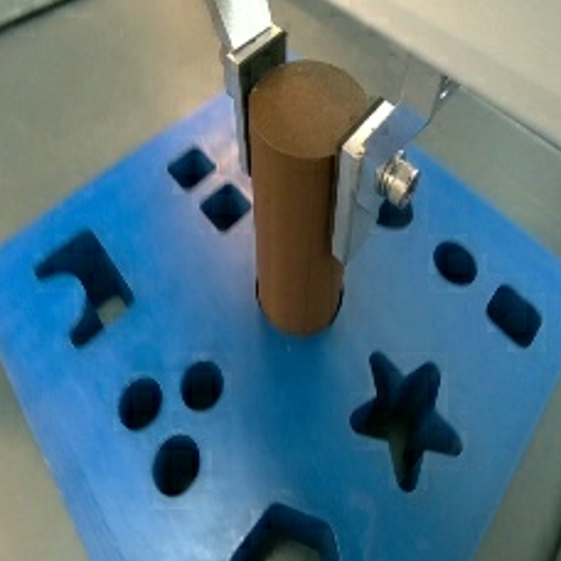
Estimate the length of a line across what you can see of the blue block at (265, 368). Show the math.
Physical size ≈ 25.4 cm
Endpoints: (4, 245), (509, 484)
Size in the image = sqrt((509 - 4)^2 + (484 - 245)^2) = 559 px
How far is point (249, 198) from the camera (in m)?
0.219
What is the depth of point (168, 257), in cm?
20.0
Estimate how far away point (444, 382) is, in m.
0.172
